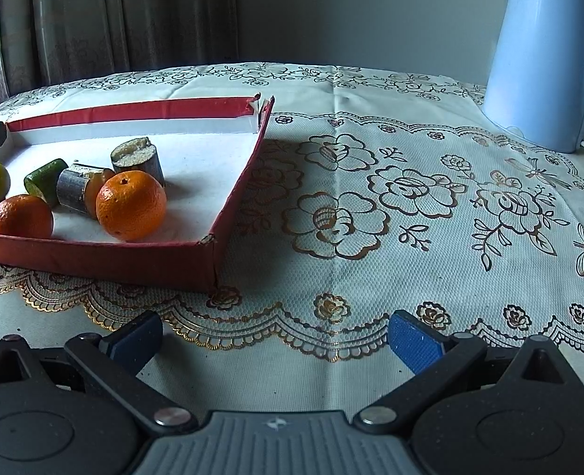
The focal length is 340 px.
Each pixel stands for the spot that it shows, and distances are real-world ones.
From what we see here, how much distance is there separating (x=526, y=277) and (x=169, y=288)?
20.1 cm

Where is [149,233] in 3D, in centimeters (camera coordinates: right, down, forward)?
(-8.1, -0.2, 18.8)

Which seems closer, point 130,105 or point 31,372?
point 31,372

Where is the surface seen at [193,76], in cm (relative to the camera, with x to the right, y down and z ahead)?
(-14.5, -23.9, 46.7)

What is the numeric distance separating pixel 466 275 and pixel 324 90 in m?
0.31

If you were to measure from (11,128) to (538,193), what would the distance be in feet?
1.76

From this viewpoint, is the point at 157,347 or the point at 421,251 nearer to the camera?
the point at 157,347

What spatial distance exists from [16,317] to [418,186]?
273 mm

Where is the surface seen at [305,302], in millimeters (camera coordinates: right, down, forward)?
(6, 30, 163)

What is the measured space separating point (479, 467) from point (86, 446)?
62mm

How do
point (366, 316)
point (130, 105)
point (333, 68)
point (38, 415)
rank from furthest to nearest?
point (333, 68), point (130, 105), point (366, 316), point (38, 415)

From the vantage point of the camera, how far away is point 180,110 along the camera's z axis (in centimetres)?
28.7

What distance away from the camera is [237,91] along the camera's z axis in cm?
40.1

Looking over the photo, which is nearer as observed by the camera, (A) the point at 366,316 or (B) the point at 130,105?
(A) the point at 366,316

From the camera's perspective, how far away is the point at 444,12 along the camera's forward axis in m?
0.75

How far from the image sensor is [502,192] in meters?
0.24

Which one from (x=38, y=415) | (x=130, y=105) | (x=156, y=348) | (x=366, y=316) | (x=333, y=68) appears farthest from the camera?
(x=333, y=68)

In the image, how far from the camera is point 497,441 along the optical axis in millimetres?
44

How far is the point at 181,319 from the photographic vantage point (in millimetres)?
154

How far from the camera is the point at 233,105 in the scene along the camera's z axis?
28.4 cm

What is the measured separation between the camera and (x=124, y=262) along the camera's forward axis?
0.15 metres

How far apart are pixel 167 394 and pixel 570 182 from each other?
37.4 cm

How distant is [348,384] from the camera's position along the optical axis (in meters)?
0.13
